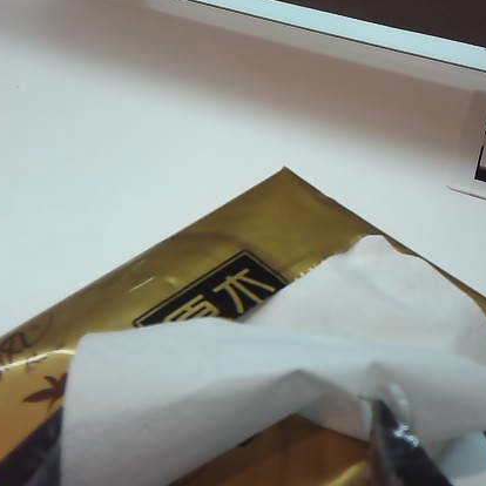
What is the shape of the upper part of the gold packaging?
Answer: It comes to a pointed corner at the top.
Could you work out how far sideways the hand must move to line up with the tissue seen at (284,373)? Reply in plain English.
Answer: Close to 1.0 centimeters right.
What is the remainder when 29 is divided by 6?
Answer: Five
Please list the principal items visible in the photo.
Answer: Tissue packet, white tissue, white surface, gripper tips
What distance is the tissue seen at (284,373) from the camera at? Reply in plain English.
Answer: 10.6 centimeters, roughly.
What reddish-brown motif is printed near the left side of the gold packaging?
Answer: A leaf shape
